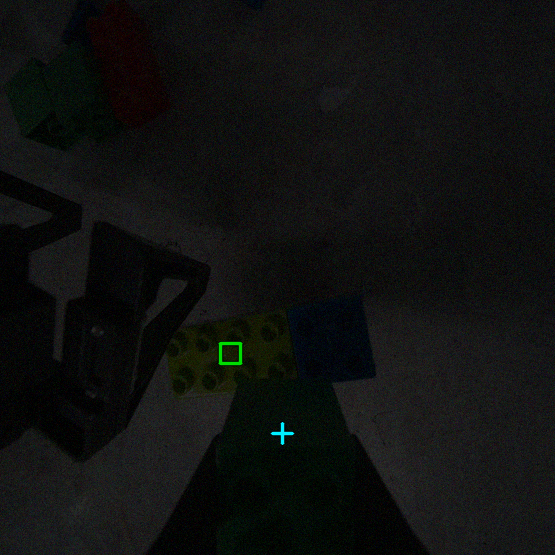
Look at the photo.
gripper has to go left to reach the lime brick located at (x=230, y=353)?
yes
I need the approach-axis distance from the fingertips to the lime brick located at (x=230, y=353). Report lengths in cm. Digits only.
5.2
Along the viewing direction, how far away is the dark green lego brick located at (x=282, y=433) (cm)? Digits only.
7.6
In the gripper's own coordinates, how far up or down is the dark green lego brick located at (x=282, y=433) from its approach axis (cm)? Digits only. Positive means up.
+2.2
